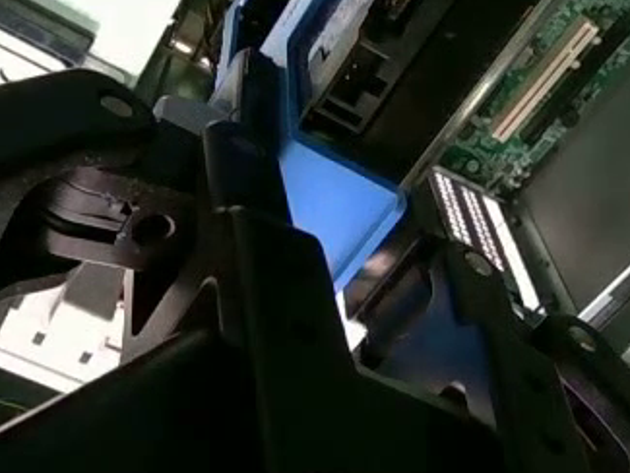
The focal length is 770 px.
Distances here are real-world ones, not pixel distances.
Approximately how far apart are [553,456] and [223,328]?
0.131ft

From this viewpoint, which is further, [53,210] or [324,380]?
[53,210]

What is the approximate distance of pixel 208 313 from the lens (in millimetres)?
93

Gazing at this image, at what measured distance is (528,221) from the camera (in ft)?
1.572

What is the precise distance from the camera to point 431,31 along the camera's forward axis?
127mm

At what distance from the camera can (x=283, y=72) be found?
0.495 ft

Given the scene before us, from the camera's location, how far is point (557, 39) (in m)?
0.445

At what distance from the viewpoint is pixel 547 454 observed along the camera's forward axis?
8.9 centimetres

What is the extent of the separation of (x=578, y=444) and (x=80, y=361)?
572mm

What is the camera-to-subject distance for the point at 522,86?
1.504 ft

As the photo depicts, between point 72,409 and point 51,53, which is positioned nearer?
point 72,409

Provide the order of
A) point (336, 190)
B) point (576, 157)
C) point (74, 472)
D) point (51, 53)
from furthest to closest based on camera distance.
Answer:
1. point (576, 157)
2. point (51, 53)
3. point (336, 190)
4. point (74, 472)

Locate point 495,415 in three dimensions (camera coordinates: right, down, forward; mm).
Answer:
(21, 21, 93)

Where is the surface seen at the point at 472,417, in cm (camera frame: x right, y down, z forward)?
(1.8, 2.1, 9.3)

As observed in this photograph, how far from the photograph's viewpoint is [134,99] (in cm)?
11.0

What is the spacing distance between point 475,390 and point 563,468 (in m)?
0.014

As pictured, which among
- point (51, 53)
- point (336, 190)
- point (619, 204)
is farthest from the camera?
point (619, 204)

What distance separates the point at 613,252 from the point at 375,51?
282mm

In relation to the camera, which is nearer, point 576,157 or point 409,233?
point 409,233

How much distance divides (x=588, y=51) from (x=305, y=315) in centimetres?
41.4

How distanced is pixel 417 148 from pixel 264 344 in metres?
0.066

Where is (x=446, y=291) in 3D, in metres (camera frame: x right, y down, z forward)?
(0.020, 0.008, 0.119)

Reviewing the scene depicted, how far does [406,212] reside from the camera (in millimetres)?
139
